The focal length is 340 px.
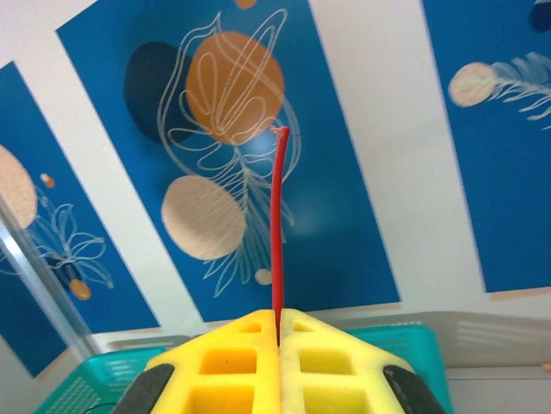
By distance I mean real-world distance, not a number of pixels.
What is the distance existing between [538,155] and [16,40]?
84.4cm

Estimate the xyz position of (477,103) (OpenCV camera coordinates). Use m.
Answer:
(0.255, -0.130, 0.420)

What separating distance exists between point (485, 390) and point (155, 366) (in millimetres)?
616

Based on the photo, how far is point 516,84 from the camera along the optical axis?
0.399m

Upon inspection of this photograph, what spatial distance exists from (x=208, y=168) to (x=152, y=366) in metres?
0.532

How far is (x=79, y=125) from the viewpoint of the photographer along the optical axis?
0.630 m

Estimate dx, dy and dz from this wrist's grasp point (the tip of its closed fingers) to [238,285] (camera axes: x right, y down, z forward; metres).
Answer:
(-0.070, 0.120, 0.568)

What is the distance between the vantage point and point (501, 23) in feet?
1.253

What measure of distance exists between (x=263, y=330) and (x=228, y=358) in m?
0.011

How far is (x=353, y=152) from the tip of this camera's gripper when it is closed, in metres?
0.430

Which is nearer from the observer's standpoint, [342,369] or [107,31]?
[342,369]

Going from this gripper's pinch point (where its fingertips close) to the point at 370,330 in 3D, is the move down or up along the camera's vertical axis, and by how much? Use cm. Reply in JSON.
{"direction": "down", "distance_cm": 17.2}

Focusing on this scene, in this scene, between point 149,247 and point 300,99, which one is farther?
point 149,247

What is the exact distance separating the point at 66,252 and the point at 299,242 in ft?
1.872

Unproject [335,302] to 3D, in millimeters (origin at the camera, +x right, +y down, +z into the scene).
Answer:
(111, 171, 607)

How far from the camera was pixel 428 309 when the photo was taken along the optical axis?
1.819 feet

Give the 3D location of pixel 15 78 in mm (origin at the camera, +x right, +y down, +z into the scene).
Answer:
(-487, -243, 632)

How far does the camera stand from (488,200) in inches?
18.12

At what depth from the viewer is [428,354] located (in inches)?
19.24

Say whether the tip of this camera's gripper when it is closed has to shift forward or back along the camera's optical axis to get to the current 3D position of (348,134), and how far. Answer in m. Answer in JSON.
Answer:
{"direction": "forward", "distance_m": 0.391}

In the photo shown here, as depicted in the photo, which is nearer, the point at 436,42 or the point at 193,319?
the point at 436,42

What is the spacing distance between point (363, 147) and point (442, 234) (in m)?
0.175

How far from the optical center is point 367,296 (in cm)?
58.2

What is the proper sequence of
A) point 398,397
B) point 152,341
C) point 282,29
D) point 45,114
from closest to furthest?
point 398,397 → point 282,29 → point 45,114 → point 152,341

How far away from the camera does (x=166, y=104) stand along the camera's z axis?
556 mm

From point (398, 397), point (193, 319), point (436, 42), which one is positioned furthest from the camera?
point (193, 319)

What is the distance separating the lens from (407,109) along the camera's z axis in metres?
0.448
